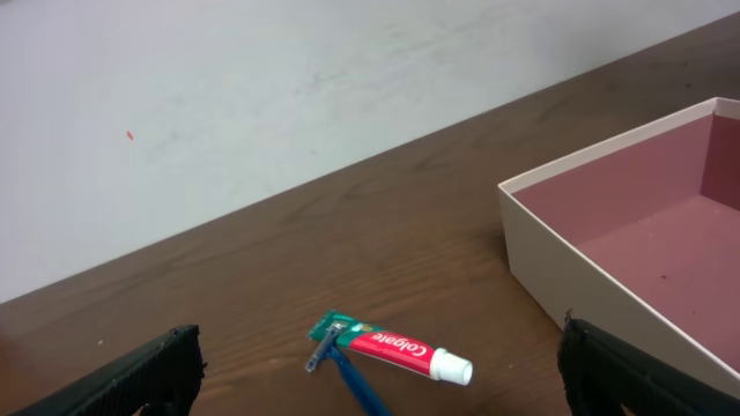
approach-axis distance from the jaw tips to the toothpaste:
14.8 cm
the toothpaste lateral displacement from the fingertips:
left: 0.7 cm
